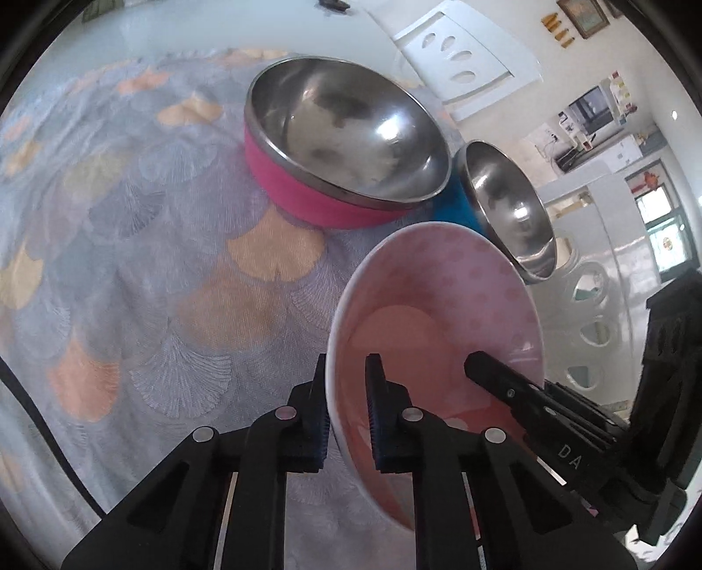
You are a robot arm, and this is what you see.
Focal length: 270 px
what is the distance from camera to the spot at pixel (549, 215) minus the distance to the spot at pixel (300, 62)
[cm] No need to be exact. 17
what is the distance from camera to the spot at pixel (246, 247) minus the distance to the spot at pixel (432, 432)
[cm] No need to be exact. 8
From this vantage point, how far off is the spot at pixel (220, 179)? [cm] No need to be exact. 15
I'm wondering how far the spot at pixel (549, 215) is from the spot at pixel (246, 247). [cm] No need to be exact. 37
